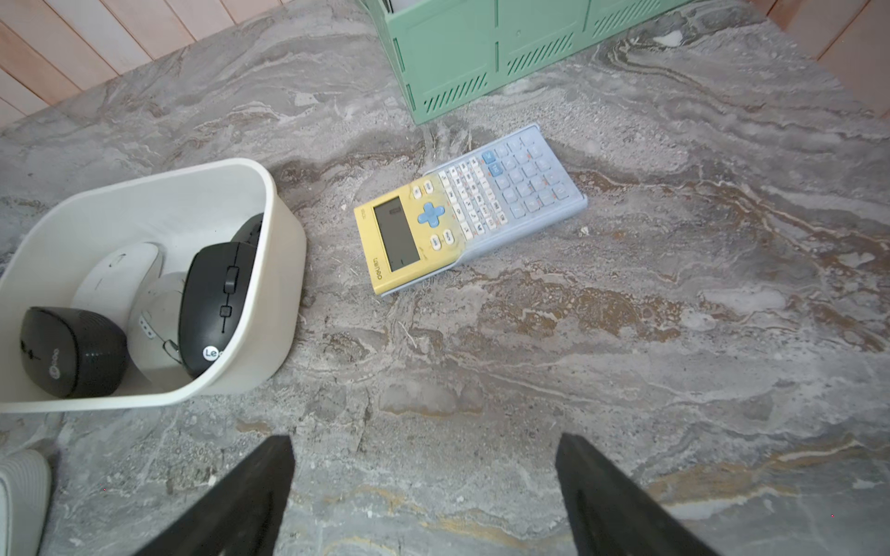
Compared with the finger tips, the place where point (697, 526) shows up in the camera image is lower.
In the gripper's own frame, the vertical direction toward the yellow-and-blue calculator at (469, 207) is up.
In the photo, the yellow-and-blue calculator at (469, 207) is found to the right of the gripper.
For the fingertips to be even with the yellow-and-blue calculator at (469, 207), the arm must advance 0.170 m.
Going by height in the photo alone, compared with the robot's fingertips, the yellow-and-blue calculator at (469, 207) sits higher.
